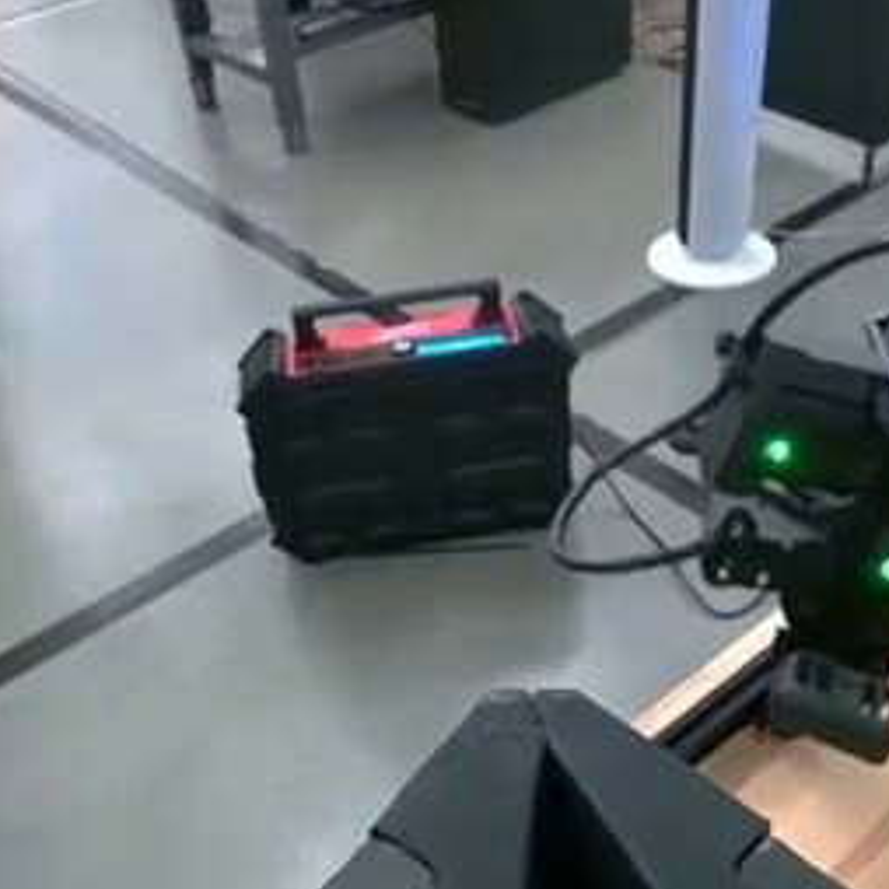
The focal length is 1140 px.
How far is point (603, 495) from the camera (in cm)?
227.5
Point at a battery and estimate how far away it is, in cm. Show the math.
Pixel: (407, 393)
Edge pixels: (251, 443), (569, 393)
Size in pixels = sqrt((569 - 251)^2 + (443 - 393)^2) = 322 px
Real size: about 55.9 cm
Distance from the camera = focal length * real size / size in pixels = 1140 * 55.9 / 322 = 197.9 cm
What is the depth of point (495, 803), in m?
0.079
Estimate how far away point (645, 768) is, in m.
0.086
